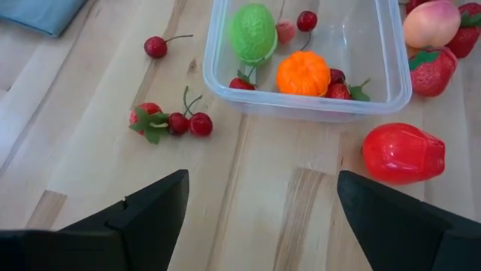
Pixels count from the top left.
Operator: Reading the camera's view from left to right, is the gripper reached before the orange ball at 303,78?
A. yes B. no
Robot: A
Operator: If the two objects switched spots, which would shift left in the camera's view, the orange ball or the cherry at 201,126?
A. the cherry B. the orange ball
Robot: B
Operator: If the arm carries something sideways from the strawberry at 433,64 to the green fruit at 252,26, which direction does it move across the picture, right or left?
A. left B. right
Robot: A
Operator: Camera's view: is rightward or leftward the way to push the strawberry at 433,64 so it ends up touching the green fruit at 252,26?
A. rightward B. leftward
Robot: B
